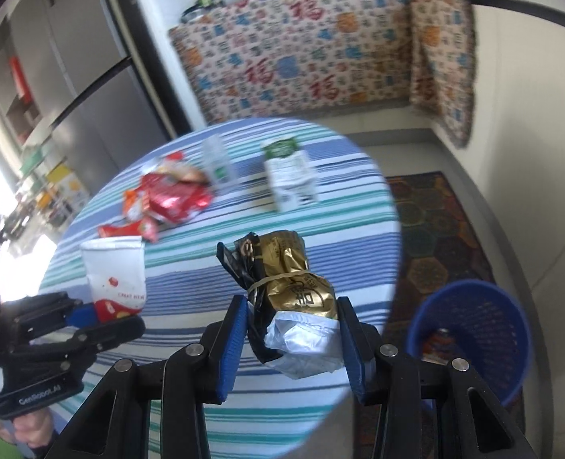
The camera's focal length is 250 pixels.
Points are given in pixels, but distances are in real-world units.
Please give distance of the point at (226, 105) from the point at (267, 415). Around 102.1 cm.
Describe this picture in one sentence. A black gripper with blue finger pads holds a crumpled gold, black and silver wrapper above a table with a striped cover, with more wrappers on the table and a blue basket on the floor nearby.
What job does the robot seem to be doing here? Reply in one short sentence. It seems to be clearing wrappers and other litter off the table.
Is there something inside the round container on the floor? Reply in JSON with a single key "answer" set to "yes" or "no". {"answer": "yes"}
